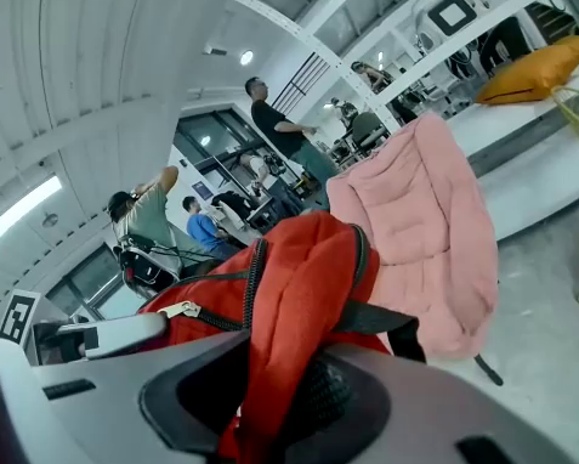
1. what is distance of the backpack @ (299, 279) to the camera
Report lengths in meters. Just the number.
0.09
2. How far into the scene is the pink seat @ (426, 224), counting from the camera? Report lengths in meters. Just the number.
0.66
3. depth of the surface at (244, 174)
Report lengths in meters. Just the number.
4.90
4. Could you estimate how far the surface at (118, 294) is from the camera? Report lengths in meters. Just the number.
2.17
